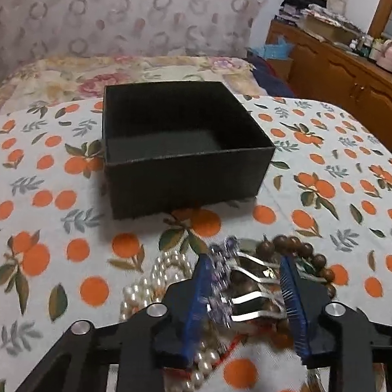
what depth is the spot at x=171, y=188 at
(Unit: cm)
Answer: 18.9 cm
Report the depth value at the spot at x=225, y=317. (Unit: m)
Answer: 0.130 m
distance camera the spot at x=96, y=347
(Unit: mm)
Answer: 69 mm
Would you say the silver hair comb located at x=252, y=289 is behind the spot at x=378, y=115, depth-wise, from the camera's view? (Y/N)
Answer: N
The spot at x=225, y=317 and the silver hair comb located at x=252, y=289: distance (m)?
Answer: 0.029 m
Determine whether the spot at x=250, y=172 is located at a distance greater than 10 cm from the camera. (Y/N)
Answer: Y
